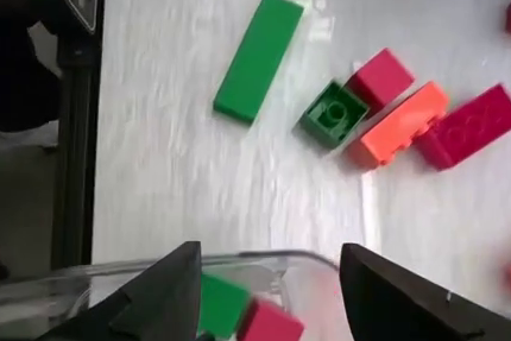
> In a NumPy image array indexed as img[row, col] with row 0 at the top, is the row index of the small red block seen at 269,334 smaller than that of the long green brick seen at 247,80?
No
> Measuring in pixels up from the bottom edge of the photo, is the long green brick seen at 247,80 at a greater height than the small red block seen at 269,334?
Yes
